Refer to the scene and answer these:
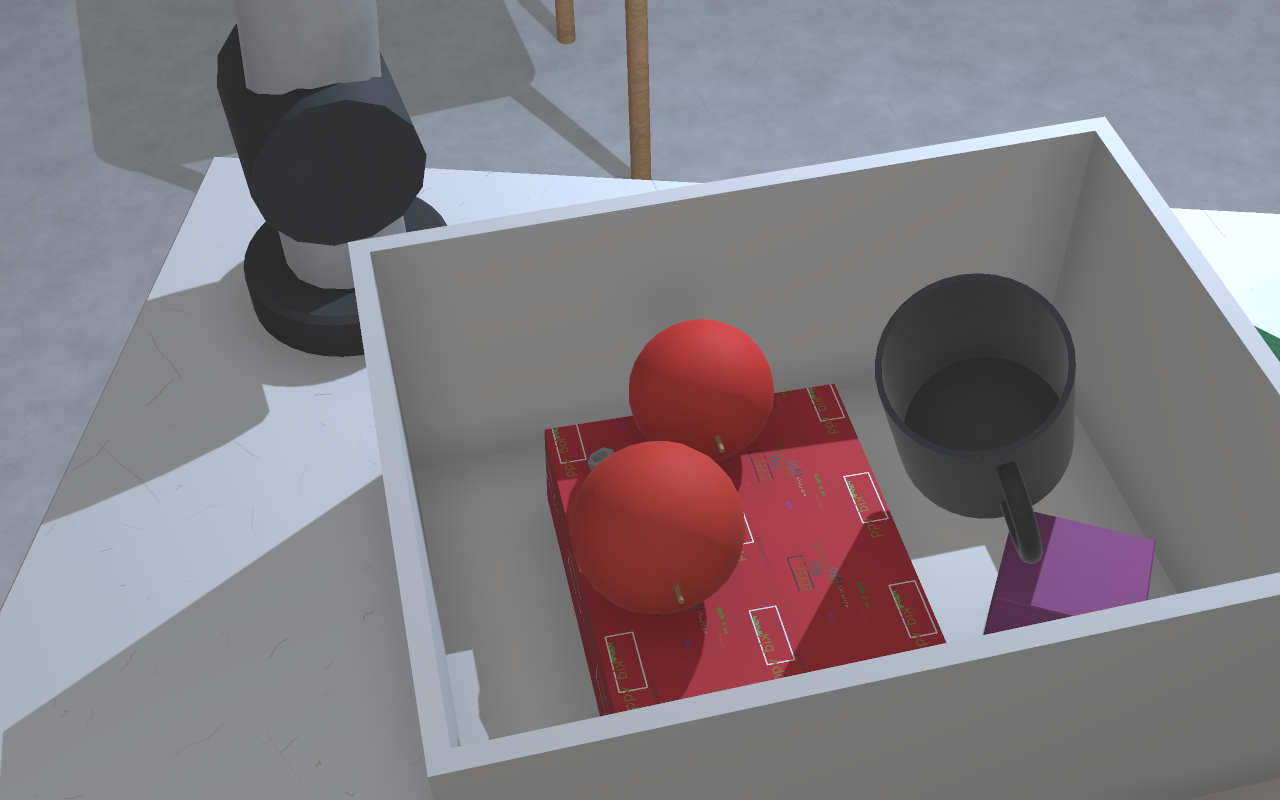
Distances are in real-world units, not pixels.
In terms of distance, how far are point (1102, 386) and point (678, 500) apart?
299 millimetres

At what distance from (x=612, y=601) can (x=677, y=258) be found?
0.196 m

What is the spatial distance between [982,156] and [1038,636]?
300mm

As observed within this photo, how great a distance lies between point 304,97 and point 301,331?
162mm

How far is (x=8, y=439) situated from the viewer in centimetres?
184.2

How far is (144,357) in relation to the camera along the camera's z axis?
3.097 ft

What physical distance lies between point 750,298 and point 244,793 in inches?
14.33

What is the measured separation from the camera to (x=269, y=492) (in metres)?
0.869

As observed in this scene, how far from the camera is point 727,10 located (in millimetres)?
2419

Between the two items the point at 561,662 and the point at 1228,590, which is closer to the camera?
the point at 1228,590

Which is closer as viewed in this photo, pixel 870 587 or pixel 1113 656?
pixel 1113 656

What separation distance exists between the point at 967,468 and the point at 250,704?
0.379 m

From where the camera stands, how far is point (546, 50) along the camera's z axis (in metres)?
2.357

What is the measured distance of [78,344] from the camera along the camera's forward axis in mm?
1949

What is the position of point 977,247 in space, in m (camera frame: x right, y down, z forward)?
(0.186, -0.084, 0.845)

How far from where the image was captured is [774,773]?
0.615 metres

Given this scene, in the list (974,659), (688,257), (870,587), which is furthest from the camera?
(688,257)

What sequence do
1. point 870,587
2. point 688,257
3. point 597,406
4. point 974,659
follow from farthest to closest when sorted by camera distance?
point 597,406, point 688,257, point 870,587, point 974,659

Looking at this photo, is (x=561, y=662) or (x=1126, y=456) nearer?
(x=561, y=662)

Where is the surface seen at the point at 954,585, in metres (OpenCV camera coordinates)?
(0.167, 0.098, 0.811)

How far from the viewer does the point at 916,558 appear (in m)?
0.824

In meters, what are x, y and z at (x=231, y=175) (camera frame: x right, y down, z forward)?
(-0.283, -0.156, 1.061)

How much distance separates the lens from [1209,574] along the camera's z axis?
30.17 inches
